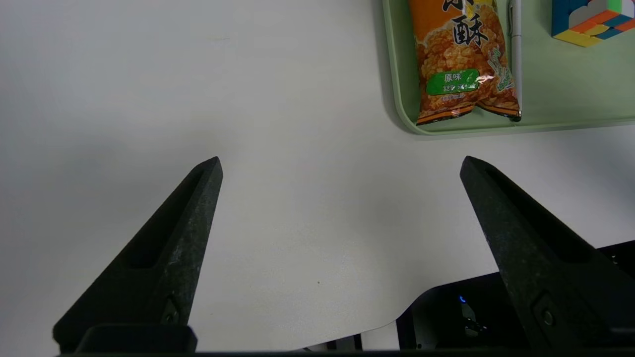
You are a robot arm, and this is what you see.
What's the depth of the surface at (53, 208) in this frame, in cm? ~22.6 centimeters
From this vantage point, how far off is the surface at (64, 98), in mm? ~231 millimeters
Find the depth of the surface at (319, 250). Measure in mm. ~274 millimeters
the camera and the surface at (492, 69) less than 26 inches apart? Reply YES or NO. YES
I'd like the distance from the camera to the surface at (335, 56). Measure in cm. ~28.9 centimeters
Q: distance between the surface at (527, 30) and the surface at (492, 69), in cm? ~13.4 centimeters
